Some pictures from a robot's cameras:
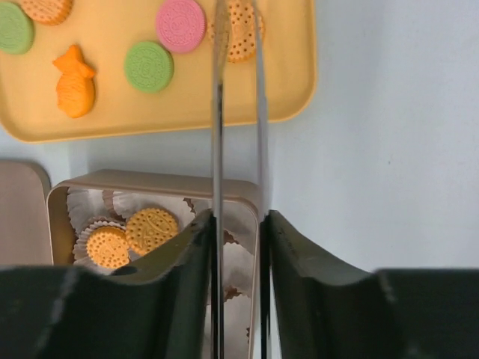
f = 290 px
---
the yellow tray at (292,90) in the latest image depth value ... 25.1 centimeters
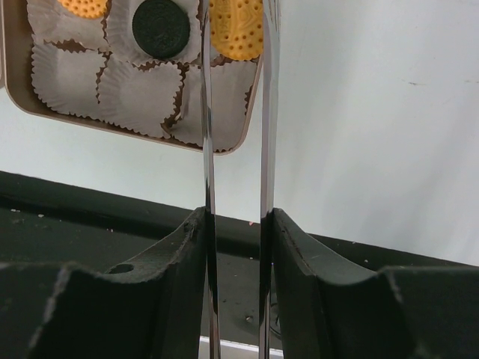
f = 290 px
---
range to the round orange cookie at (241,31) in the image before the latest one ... 23.7 centimeters
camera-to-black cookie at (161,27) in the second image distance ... 23.6 centimeters
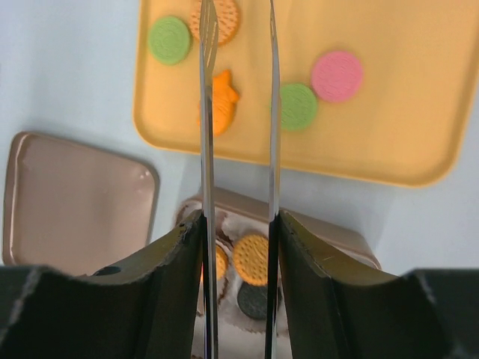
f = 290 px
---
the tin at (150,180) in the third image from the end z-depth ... 25.9 centimeters
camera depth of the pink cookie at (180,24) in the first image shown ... 24.6 centimeters
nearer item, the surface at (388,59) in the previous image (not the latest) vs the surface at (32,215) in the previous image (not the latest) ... the surface at (388,59) in the previous image (not the latest)
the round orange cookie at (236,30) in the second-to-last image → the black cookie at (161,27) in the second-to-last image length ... 13.3 centimeters
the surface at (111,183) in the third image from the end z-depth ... 24.5 centimeters
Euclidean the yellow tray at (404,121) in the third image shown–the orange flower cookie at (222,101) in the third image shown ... 16.6 centimeters
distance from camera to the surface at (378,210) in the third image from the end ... 26.8 centimeters
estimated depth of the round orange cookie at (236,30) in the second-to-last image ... 13.4 centimeters
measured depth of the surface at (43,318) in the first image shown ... 3.1 centimeters
